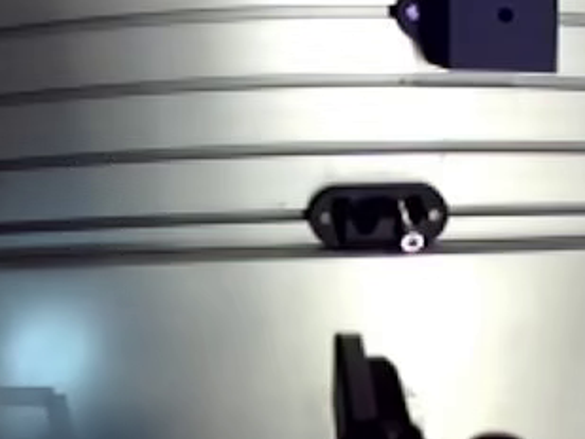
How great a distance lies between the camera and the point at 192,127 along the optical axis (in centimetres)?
51.9

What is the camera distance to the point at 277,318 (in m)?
0.553

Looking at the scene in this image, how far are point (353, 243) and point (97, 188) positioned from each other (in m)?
0.194

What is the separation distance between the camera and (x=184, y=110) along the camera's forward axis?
516 mm

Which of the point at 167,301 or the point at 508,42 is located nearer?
the point at 508,42

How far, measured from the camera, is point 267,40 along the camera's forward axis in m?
0.504

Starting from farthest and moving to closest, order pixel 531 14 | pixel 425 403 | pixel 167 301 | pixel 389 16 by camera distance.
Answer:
pixel 425 403, pixel 167 301, pixel 389 16, pixel 531 14

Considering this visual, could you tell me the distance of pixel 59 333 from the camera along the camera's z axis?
54.8 cm

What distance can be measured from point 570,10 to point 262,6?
23.0 cm

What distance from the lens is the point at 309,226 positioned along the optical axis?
535 mm

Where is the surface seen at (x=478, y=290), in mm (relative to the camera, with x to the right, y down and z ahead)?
(145, 55, 554)

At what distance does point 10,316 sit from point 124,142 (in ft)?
0.550

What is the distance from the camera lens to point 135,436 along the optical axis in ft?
1.894

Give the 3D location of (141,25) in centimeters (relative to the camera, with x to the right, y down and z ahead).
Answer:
(-10.7, -13.9, 49.8)

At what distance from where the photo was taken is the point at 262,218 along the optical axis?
54.4 cm

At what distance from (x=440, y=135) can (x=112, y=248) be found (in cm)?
26.0

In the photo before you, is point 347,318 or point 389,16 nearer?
point 389,16

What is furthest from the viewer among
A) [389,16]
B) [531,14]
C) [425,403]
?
[425,403]

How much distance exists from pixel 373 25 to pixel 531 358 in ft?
0.974

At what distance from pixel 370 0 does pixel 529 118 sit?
0.488 feet

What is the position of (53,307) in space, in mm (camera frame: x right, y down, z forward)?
(-185, 67, 541)

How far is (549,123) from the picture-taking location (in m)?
0.529
